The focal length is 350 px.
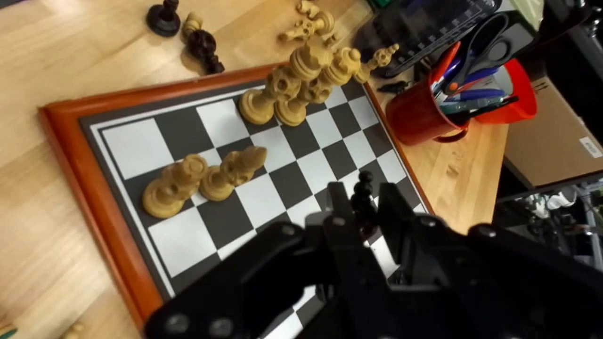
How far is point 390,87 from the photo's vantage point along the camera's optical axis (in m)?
0.534

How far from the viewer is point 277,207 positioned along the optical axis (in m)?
0.323

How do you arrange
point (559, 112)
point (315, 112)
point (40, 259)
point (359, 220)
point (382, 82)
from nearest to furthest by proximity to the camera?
point (359, 220) → point (40, 259) → point (315, 112) → point (382, 82) → point (559, 112)

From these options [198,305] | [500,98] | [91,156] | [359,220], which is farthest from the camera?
[500,98]

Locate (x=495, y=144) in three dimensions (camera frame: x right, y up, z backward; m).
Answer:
(0.388, 0.050, -0.694)

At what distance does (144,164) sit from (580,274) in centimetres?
26.4

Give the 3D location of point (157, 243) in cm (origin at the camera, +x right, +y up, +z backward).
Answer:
(-10.6, -5.4, -25.2)

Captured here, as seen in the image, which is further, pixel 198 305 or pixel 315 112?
pixel 315 112

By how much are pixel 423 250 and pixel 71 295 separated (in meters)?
0.233

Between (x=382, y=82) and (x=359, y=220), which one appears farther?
(x=382, y=82)

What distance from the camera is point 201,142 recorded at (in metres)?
0.299

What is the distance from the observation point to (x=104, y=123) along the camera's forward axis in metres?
0.259

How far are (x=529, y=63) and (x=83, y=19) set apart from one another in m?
1.247

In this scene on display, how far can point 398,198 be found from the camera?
0.492 feet

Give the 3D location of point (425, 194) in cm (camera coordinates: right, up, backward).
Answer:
(17.0, -3.4, -47.7)

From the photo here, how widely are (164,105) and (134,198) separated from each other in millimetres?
84

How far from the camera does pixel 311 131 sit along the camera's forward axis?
381mm

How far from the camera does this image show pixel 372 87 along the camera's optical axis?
509mm

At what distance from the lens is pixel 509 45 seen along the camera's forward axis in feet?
1.533

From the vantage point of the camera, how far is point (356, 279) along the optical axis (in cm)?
8.9

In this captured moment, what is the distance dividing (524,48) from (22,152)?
59.5 centimetres

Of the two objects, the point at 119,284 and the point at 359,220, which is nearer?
the point at 359,220

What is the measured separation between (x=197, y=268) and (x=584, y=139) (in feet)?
4.567
